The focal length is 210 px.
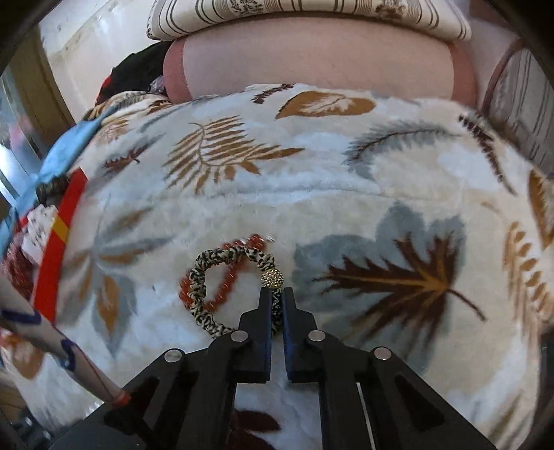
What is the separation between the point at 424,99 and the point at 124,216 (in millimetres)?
540

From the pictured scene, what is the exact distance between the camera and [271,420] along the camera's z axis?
8.1 cm

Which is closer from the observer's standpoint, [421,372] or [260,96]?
[421,372]

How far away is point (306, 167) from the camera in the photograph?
0.18m

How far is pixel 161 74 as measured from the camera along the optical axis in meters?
0.42

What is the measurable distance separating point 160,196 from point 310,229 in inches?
5.74

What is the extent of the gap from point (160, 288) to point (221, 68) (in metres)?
0.46

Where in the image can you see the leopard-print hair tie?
[221, 266]

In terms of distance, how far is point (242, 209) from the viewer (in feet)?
0.53

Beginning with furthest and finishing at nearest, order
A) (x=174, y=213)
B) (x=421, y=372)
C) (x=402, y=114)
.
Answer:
1. (x=402, y=114)
2. (x=174, y=213)
3. (x=421, y=372)

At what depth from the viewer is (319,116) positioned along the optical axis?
9.07 inches

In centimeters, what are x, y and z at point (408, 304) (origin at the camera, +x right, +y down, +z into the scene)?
(8.2, 4.0, 10.7)

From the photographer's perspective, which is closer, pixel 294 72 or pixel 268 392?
pixel 268 392

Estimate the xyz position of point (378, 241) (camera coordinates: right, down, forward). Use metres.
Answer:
(0.072, 0.002, 0.132)

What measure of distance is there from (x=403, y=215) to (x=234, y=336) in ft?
0.47

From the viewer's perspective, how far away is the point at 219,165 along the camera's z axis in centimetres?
19.6

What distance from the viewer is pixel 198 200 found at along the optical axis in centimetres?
17.3

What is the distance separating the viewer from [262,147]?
202mm
